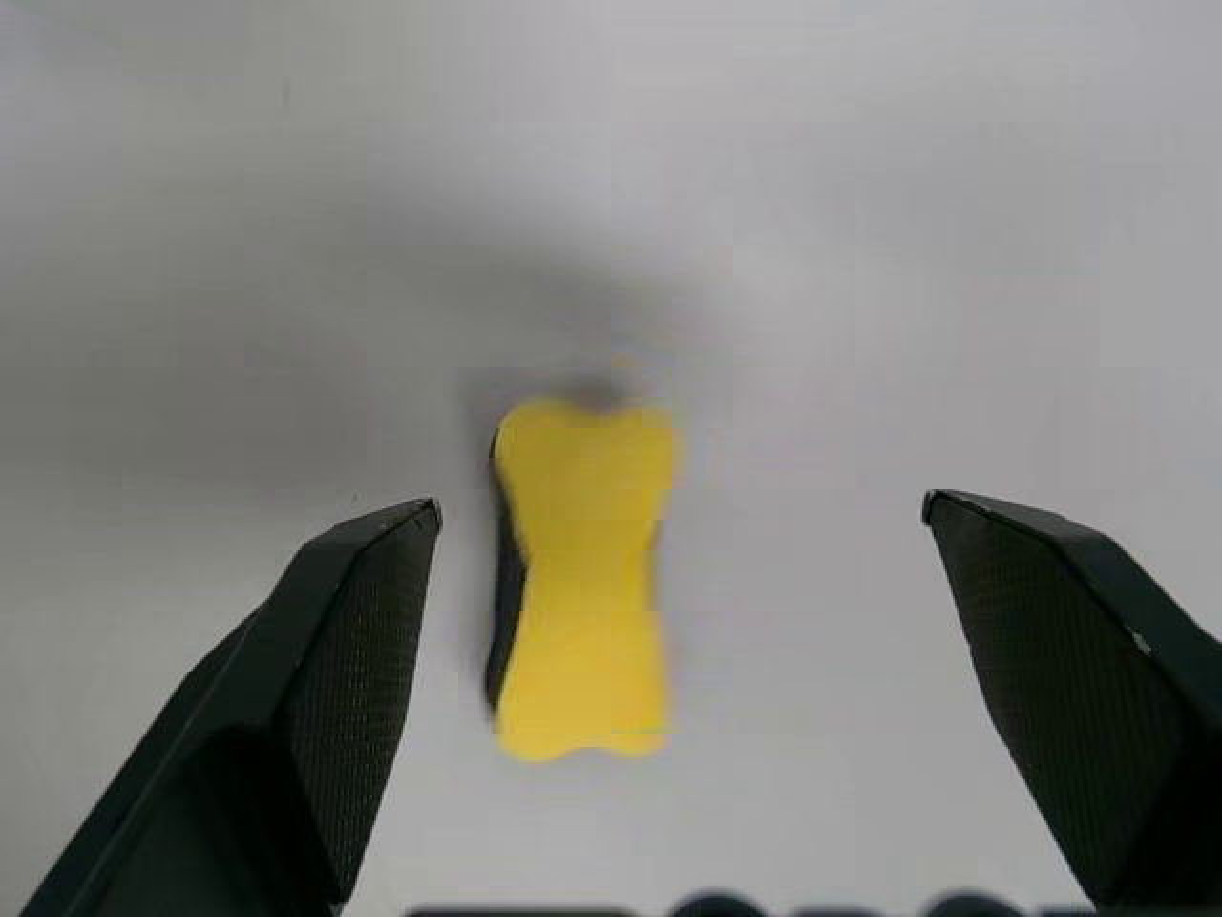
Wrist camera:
Q1. need width of the eraser
Reply in plain English.
A1. The width across the eraser works out to 3.5 cm.

Q2. What is the longest dimension of the eraser? Reply in plain English.
A2. The object referred to as the eraser is roughly 7.4 cm long.

Q3. What distance is the eraser from the camera at? Reply in plain English.
A3. The picture puts the eraser at a depth of 15.9 cm.

